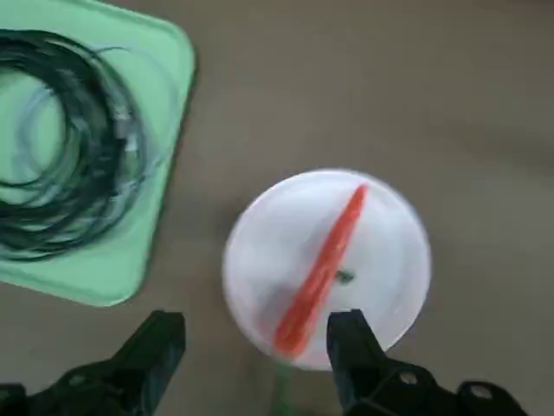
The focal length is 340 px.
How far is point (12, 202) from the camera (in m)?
0.311
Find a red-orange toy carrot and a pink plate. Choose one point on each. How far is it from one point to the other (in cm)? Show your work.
Red-orange toy carrot: pixel (325, 259), depth ≈ 30.5 cm
Pink plate: pixel (390, 226), depth ≈ 30.8 cm
Difference across the image ≈ 6.7 cm
Depth difference = 30.8 − 30.5 = 0.3 cm
Straight-line distance = √(difference across the image² + depth difference²) = √(6.7² + 0.3²) = 6.7 cm
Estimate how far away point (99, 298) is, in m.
0.321
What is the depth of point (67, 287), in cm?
32.1
